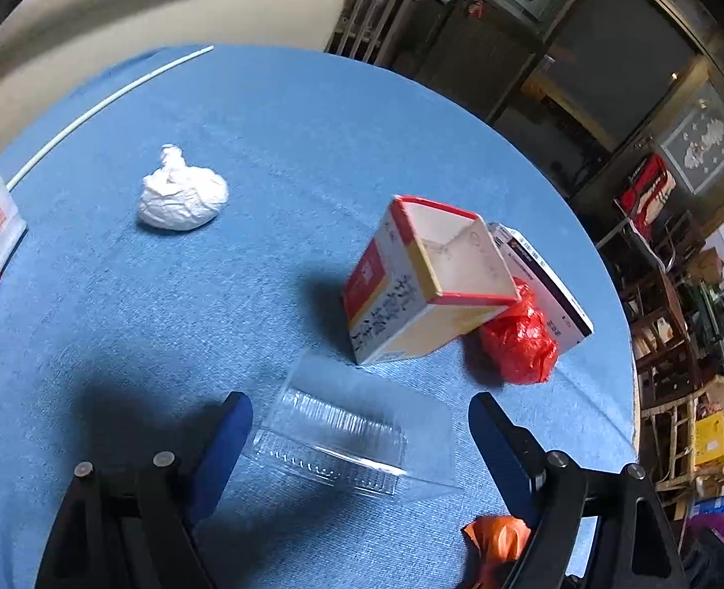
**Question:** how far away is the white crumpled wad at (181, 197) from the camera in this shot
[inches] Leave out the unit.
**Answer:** 5.3

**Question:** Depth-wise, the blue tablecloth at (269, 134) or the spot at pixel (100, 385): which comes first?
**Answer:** spot at pixel (100, 385)

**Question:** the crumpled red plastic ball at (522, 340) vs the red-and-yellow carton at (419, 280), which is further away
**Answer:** crumpled red plastic ball

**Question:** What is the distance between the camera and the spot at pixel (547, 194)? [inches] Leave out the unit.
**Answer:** 15.7

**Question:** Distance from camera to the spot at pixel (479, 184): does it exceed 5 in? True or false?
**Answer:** true

